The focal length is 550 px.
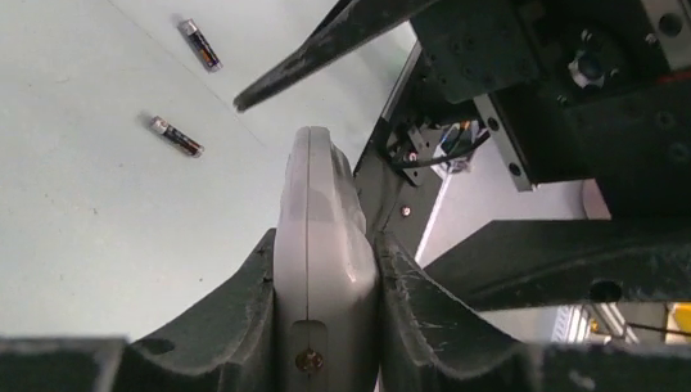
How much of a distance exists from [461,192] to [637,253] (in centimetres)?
51.0

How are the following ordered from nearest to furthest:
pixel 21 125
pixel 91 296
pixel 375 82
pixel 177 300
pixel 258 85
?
pixel 258 85 < pixel 21 125 < pixel 91 296 < pixel 177 300 < pixel 375 82

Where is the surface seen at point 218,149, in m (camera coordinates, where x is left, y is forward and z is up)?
(0.098, 0.427, 0.036)

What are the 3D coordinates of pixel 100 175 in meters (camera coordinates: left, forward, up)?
(0.161, 0.361, 0.014)

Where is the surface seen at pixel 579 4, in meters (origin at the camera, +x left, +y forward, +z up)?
(-0.072, 0.166, 0.059)

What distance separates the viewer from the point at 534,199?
0.79m

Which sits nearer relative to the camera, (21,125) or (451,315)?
(451,315)

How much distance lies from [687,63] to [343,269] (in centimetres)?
11.1

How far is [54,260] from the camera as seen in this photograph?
1.115 ft

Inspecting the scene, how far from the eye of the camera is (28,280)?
329mm

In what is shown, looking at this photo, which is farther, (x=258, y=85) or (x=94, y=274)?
(x=94, y=274)

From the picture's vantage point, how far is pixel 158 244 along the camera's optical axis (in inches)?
15.30

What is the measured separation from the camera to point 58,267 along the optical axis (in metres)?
0.34

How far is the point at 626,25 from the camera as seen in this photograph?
0.519 ft

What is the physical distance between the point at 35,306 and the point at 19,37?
0.534ft

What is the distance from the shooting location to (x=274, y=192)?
0.46m

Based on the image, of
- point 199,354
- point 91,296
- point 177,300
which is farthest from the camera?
point 177,300

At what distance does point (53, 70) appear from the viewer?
1.118 feet

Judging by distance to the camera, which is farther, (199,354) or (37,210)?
(37,210)

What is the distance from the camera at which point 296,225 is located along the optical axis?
109 millimetres

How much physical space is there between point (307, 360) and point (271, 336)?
0.01 metres

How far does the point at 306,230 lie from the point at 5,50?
30.4cm

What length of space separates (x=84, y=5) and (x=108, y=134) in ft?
0.28
